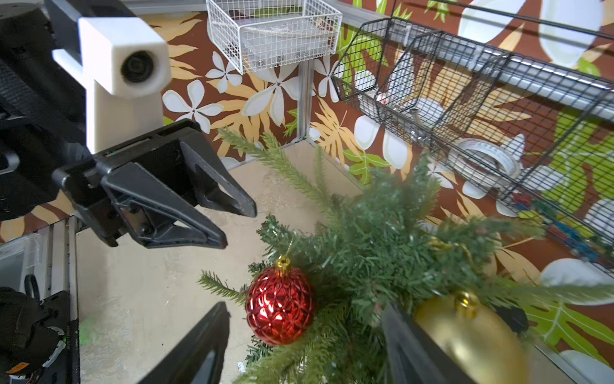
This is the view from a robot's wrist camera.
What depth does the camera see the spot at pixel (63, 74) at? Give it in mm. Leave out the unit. 155
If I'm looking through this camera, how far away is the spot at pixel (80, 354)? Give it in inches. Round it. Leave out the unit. 15
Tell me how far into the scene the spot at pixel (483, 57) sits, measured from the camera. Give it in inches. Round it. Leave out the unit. 13
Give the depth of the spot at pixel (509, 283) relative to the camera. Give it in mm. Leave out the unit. 143
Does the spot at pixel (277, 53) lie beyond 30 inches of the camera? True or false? false
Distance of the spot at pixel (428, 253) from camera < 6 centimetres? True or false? false
